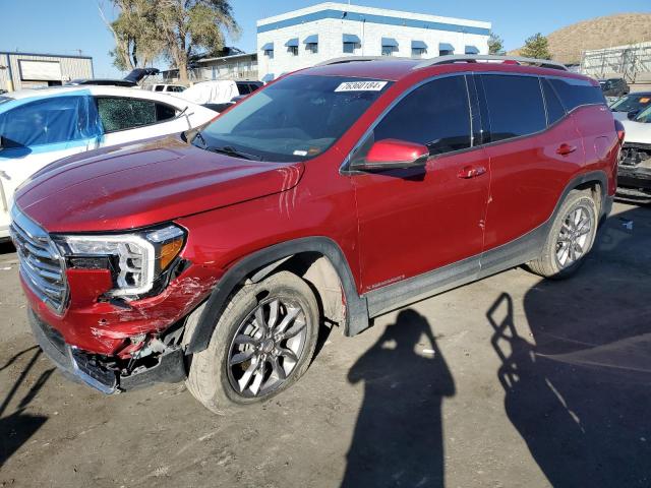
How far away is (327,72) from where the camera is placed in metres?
3.92

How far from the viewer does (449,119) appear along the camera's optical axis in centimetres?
359

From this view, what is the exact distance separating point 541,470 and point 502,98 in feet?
8.83

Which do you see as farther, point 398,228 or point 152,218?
point 398,228

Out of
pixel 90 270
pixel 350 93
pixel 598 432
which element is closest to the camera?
pixel 90 270

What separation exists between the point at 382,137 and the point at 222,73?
52.2 m

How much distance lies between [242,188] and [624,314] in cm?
350

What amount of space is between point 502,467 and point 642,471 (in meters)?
0.68

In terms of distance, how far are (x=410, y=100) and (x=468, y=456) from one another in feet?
7.17

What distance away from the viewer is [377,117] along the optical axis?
320cm

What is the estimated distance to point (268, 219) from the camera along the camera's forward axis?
2.68 m

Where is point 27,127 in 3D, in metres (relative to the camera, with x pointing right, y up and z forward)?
(-3.17, 1.24, 5.48)

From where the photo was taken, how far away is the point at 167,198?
248 centimetres

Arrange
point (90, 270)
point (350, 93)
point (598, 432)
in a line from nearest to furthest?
1. point (90, 270)
2. point (598, 432)
3. point (350, 93)

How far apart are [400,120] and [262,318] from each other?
1536mm

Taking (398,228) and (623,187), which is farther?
(623,187)

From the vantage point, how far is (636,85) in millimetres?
32406

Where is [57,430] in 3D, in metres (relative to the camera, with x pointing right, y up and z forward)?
(-1.48, -1.03, 2.85)

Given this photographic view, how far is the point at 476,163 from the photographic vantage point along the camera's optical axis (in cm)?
366

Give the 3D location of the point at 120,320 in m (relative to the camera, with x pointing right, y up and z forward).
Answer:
(-0.95, -0.36, 2.39)

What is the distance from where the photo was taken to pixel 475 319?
4184 millimetres

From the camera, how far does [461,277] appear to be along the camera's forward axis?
3.86 m
